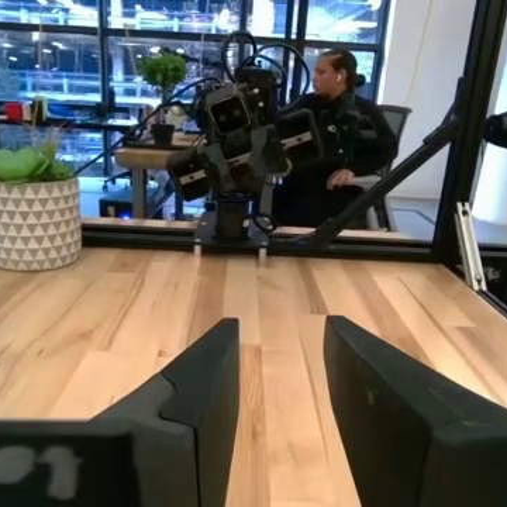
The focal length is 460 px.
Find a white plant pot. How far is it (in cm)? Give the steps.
Location: (31, 210)
Endpoints: (31, 183), (31, 271)
Span in pixels = 271 - 183 = 88 px
True span ≈ 12.4 cm
Distance = focal length × true span / span in pixels = 460 × 12.4 / 88 = 64.8 cm
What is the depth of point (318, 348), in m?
0.489
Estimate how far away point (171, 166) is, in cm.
57.8
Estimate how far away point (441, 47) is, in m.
3.883
